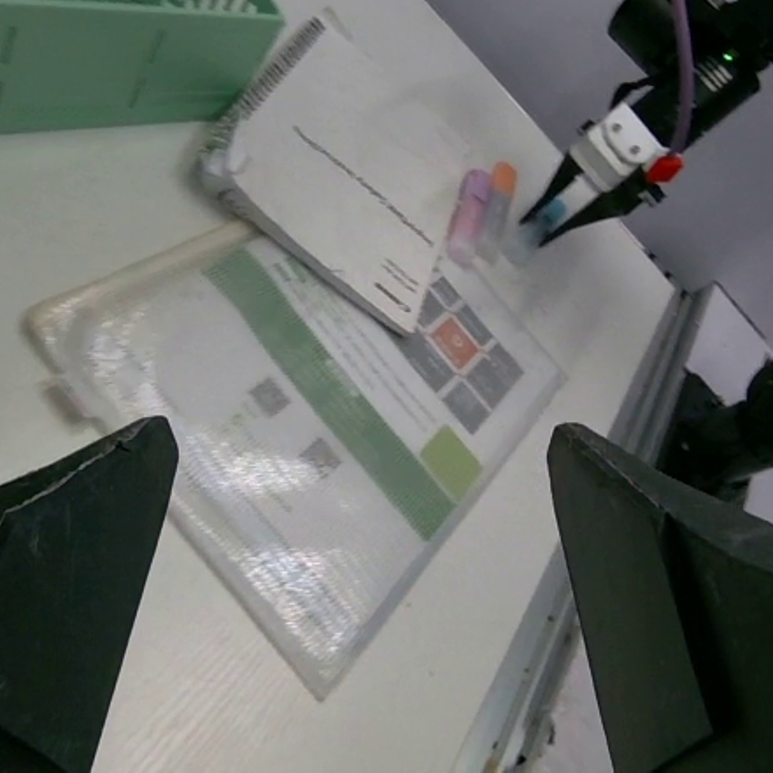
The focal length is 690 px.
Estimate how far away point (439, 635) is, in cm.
38.9
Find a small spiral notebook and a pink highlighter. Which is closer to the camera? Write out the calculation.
Small spiral notebook: at (323, 155), depth ≈ 49.6 cm
Pink highlighter: at (468, 219), depth ≈ 57.1 cm
Depths: 49.6 < 57.1
Closer: small spiral notebook
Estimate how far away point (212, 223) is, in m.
0.43
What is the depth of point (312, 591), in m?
0.35
